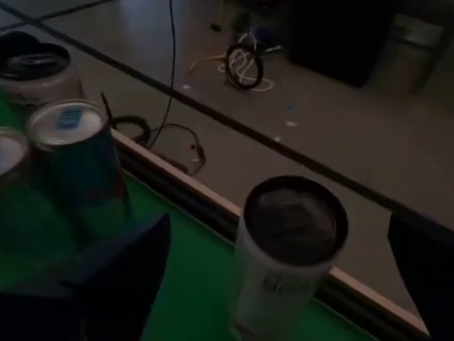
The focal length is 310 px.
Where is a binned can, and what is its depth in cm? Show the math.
Pixel: (67, 126)
Opposite edges: (53, 183), (115, 152)
Apparent size = √((115 − 53)² + (183 − 152)²) = 69 px
Physical size ≈ 4.9 cm
Distance from the camera = focal length × physical size / apparent size = 310 × 4.9 / 69 = 22.0 cm
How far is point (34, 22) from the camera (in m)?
2.449
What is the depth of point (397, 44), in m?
2.652
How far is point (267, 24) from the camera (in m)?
2.747
